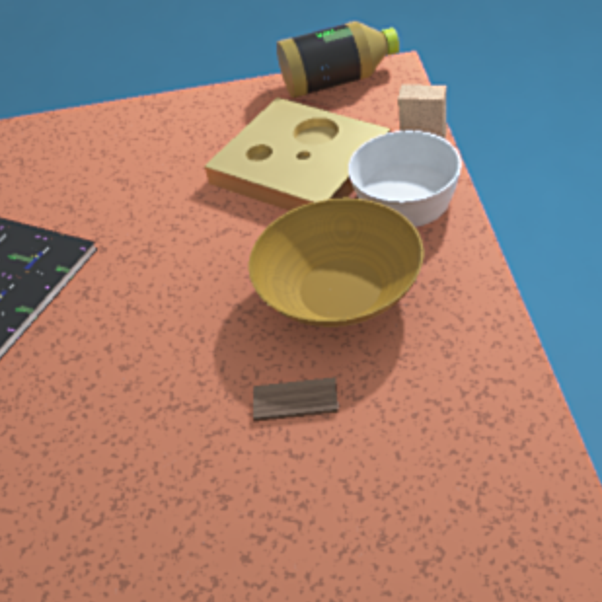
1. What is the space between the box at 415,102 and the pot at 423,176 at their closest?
31 mm.
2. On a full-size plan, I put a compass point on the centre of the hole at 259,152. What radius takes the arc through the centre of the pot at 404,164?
163 mm.
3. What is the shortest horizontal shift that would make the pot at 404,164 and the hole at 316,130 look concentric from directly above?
131 mm.
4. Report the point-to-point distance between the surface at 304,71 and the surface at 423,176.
203 mm.
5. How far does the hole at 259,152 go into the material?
12 mm.
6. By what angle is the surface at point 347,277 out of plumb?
90 degrees.
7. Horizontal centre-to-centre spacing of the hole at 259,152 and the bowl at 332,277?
202 mm.
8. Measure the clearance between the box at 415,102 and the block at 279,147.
10 mm.
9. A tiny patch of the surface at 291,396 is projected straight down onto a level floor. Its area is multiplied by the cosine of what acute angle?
0 degrees.
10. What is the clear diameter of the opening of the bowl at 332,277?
150 mm.
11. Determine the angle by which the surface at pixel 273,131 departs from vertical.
90 degrees.
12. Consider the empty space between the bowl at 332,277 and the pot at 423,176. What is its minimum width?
7 mm.
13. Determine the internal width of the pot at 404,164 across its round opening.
106 mm.
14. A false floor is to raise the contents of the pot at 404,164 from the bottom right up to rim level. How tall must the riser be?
35 mm.
